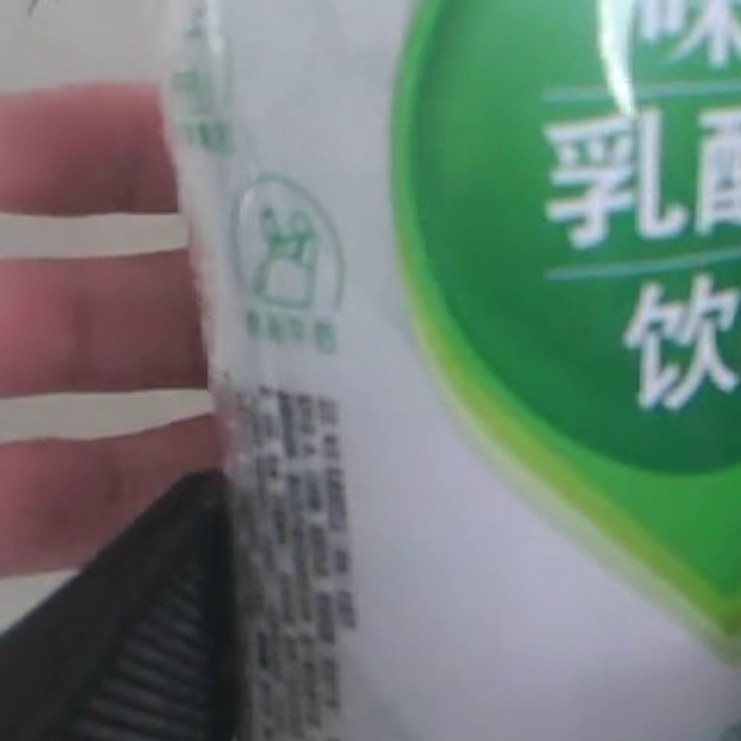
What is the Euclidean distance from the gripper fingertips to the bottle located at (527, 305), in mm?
47 mm
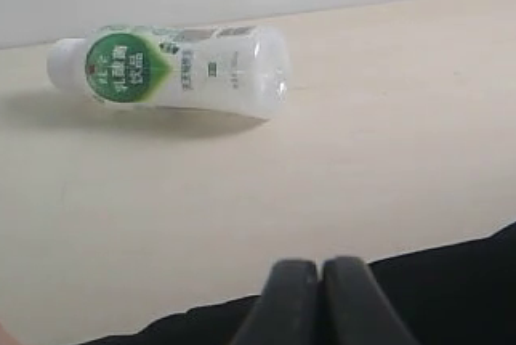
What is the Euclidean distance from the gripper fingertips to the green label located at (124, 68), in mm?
418 mm
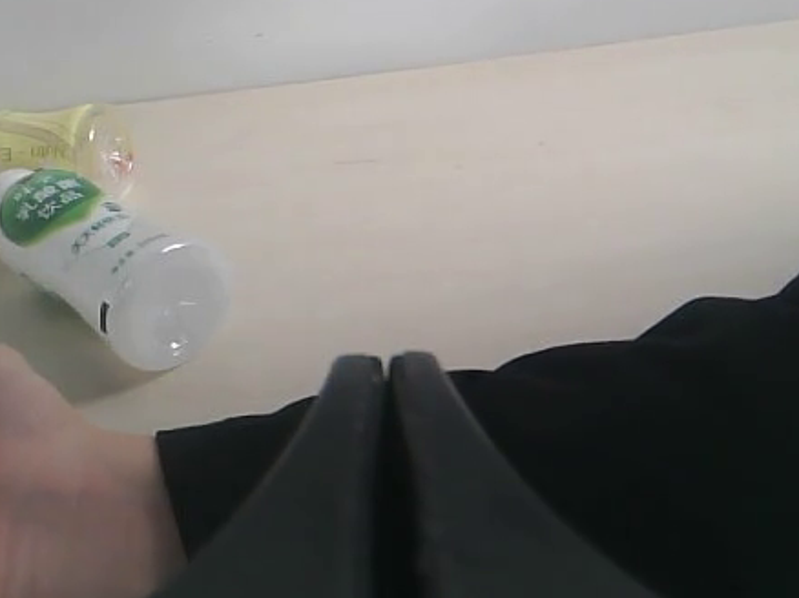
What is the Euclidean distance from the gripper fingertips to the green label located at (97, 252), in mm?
304 mm
